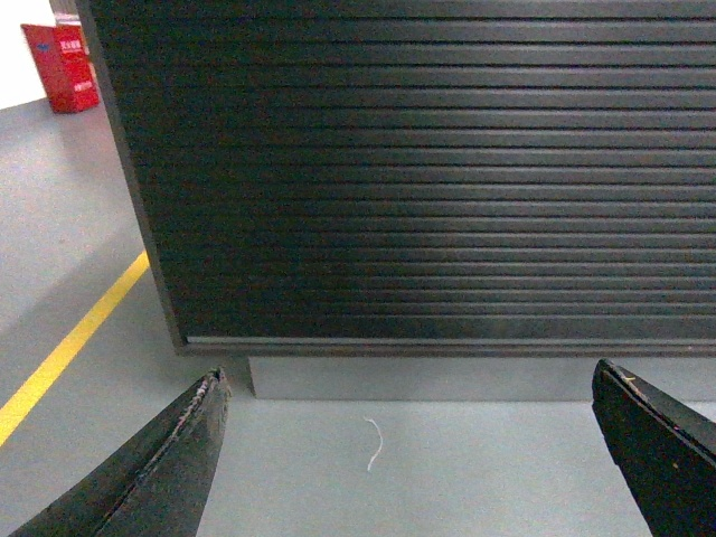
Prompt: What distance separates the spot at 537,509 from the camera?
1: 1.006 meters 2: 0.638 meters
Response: 2

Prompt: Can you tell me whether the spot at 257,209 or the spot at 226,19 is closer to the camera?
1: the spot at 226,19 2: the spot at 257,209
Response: 1

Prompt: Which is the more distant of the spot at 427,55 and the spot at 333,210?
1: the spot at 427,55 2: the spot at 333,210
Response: 2

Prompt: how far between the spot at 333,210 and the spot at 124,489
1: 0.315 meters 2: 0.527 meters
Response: 2

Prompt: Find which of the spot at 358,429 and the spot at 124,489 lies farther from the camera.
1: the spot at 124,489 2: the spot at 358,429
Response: 2

